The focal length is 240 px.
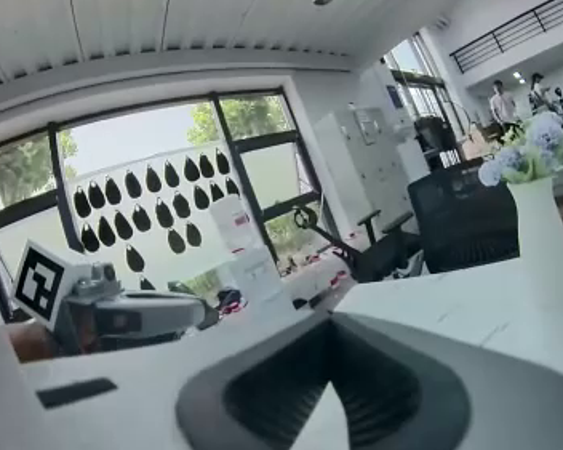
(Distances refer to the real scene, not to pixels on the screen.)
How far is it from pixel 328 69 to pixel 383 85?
4.222 feet

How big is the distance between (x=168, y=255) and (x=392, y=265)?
1.99 metres

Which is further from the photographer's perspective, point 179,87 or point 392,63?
point 392,63

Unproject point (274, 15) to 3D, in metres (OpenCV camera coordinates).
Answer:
(-0.172, -2.067, 1.922)

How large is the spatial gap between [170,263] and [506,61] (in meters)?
7.58

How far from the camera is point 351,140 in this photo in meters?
2.41

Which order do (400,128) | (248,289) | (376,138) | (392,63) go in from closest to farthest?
(248,289)
(376,138)
(400,128)
(392,63)

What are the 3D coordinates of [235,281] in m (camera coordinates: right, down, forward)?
(-0.381, 0.463, 2.037)

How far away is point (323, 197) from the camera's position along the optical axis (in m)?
3.05

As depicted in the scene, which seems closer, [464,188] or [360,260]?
[464,188]

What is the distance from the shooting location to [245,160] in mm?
2734

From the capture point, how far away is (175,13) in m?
1.56

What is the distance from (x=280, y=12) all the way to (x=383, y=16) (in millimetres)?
1415

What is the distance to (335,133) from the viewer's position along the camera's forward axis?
8.002 feet

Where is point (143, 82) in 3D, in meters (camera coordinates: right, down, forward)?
(-1.354, -1.267, 1.960)

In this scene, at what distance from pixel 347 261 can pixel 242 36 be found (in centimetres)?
247.2

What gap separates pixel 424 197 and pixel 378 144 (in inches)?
73.30

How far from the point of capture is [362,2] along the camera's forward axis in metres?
1.89

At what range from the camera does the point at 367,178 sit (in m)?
2.42

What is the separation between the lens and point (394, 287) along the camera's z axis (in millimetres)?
656

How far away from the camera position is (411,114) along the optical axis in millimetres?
4236

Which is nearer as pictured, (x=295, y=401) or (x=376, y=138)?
(x=295, y=401)

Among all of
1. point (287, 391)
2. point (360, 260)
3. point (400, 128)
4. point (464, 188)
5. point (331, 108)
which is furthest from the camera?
point (400, 128)
